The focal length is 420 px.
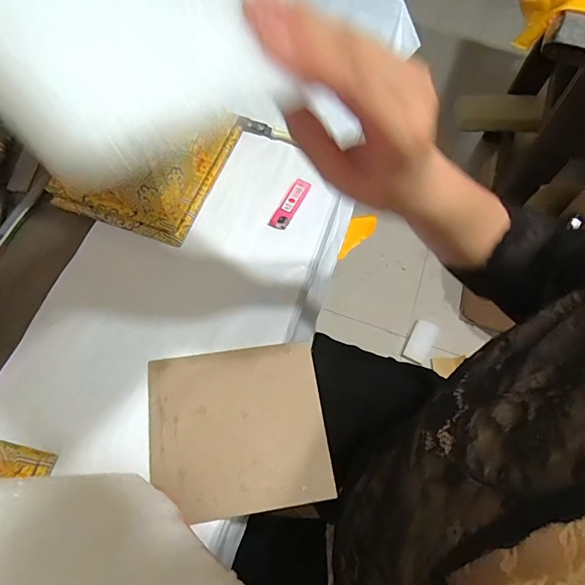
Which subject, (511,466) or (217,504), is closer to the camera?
(511,466)

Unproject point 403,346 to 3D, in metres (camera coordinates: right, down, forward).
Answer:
(0.324, 0.156, 1.232)

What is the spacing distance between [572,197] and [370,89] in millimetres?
1115

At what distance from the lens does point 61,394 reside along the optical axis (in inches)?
16.44

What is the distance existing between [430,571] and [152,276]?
0.371m

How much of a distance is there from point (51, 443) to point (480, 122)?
1.410 meters

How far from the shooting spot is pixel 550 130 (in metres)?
1.058

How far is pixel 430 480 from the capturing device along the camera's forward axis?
0.281 m

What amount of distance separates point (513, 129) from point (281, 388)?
1316mm

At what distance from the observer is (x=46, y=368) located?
1.385 ft

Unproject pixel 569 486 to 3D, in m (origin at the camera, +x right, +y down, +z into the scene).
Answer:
(0.137, 0.096, 0.210)

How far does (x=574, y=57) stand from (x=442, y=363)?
775 millimetres

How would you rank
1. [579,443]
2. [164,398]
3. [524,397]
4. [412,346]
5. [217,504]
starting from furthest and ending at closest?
[412,346]
[164,398]
[217,504]
[524,397]
[579,443]

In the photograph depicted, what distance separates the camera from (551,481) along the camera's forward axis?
0.218m

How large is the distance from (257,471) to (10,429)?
23.6 cm

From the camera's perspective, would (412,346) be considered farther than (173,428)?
Yes

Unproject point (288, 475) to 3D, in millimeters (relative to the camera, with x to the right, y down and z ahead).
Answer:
(-4, 173, 402)

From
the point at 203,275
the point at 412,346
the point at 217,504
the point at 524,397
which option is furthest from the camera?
the point at 412,346

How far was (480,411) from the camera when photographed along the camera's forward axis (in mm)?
277

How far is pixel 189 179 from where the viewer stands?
0.495 meters

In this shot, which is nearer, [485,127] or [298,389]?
[298,389]

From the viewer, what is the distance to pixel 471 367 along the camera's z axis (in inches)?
12.39

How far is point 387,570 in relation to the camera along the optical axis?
0.908ft
